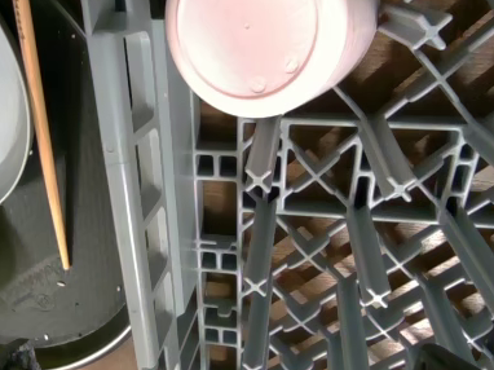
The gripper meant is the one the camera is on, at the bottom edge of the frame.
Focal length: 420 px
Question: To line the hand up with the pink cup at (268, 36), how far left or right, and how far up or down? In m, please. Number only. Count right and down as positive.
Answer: (0.015, -0.066)

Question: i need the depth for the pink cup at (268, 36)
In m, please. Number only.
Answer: 0.126

